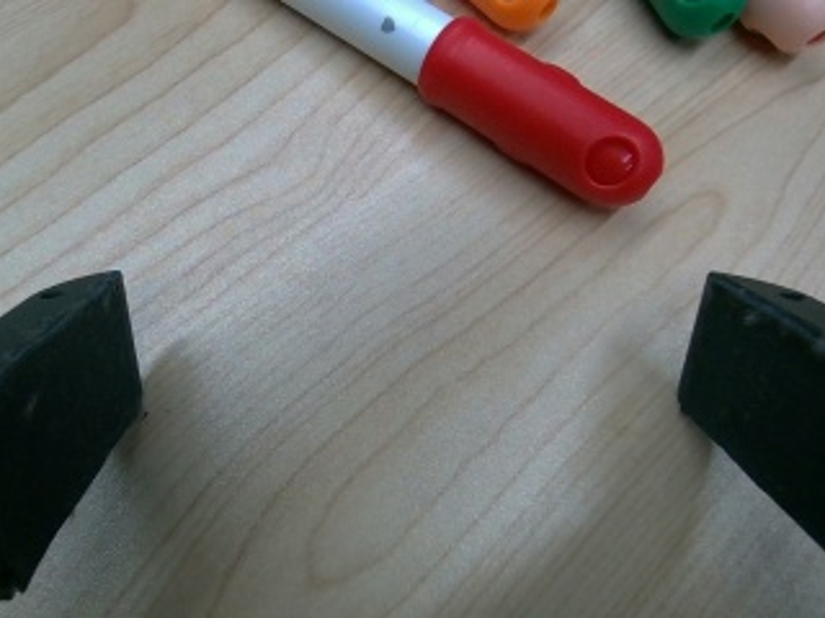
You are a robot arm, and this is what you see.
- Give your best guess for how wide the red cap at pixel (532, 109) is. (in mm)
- 17 mm
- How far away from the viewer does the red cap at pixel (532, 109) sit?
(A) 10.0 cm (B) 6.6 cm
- A
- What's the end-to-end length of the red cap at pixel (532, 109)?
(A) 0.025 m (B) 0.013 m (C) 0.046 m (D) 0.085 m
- C
